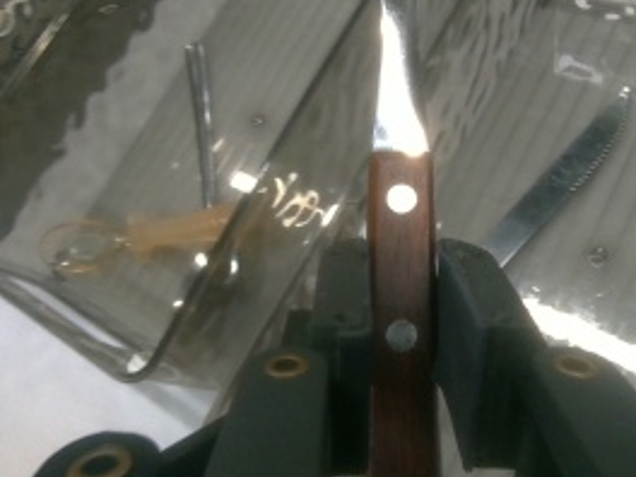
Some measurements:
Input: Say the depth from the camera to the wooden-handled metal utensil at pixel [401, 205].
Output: 87 mm.
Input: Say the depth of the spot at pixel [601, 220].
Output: 212 mm.
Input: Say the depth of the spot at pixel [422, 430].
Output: 82 mm.
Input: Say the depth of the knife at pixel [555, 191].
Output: 223 mm.
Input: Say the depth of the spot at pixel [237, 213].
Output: 183 mm.
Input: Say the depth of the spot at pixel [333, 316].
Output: 73 mm.
